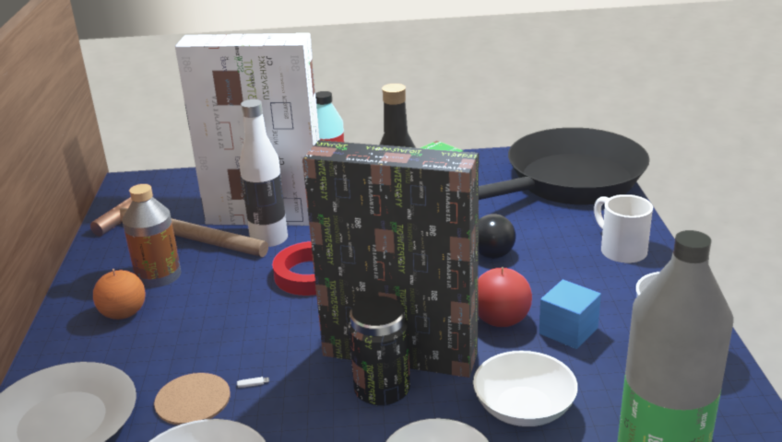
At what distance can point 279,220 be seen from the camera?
4.515 feet

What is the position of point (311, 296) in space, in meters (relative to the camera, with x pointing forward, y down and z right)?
(1.262, 0.108, -0.115)

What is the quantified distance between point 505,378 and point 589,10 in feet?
15.857

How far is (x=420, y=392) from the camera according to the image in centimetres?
107.1

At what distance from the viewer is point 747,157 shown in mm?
3651

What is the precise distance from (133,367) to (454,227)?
0.468 metres

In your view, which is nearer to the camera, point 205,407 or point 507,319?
point 205,407

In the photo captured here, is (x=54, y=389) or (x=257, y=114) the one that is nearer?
(x=54, y=389)

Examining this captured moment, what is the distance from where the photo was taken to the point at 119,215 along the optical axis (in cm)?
145.8

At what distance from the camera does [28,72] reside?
4.213 ft

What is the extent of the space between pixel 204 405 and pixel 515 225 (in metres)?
0.591

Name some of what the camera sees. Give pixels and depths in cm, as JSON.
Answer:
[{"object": "coaster", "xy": [192, 398], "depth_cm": 107.5}]

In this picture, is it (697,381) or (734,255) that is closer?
(697,381)

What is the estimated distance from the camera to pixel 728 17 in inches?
208.11

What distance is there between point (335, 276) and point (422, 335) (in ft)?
0.425

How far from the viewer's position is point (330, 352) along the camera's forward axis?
1134mm

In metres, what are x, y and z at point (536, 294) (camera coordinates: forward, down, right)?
(1.242, 0.104, 0.205)

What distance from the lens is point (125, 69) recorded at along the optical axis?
16.215ft
